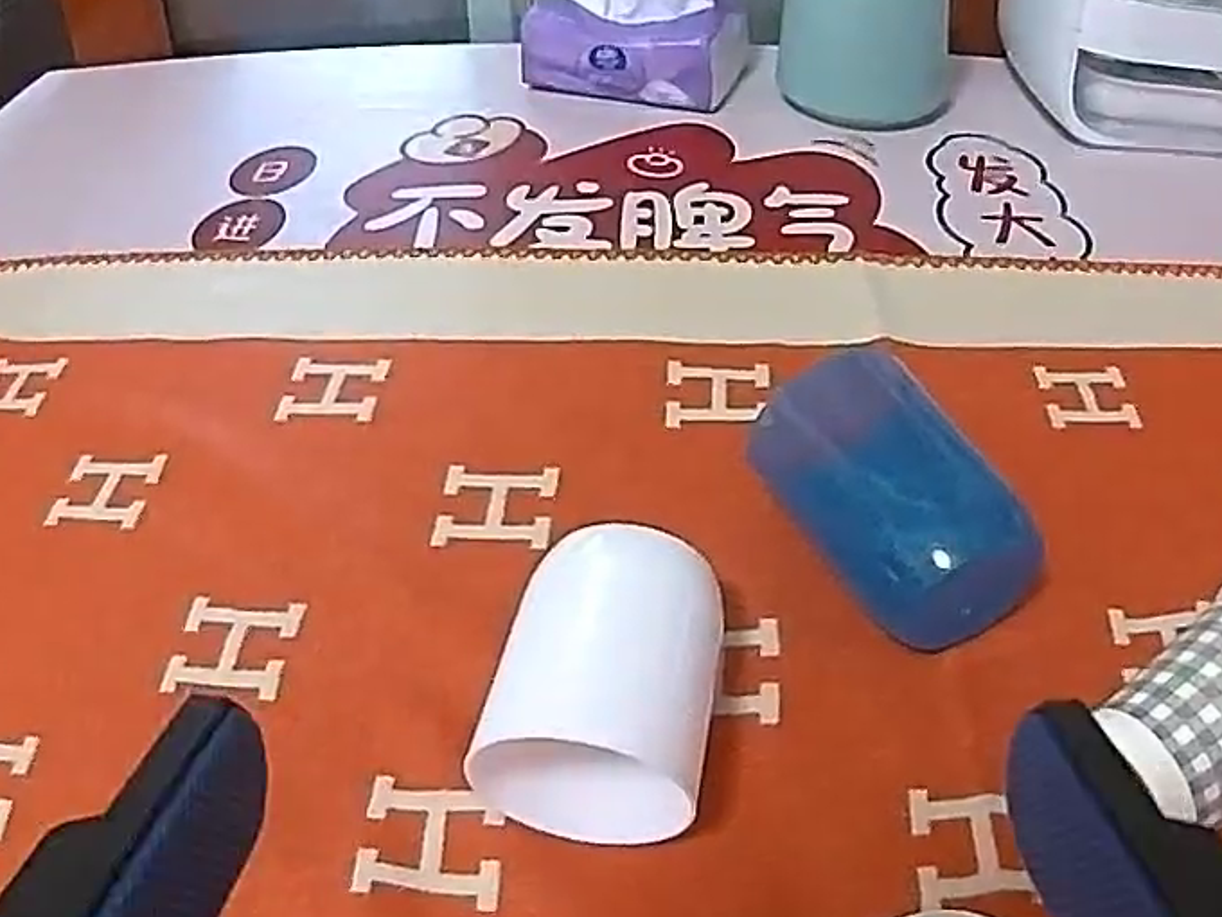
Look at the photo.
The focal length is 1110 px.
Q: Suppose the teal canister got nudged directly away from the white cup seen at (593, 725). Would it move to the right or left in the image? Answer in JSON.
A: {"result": "right"}
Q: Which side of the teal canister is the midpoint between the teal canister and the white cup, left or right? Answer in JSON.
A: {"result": "left"}
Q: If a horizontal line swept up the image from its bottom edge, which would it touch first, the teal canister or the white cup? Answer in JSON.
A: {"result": "the white cup"}
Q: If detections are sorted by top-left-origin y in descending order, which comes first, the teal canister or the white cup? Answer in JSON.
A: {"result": "the white cup"}
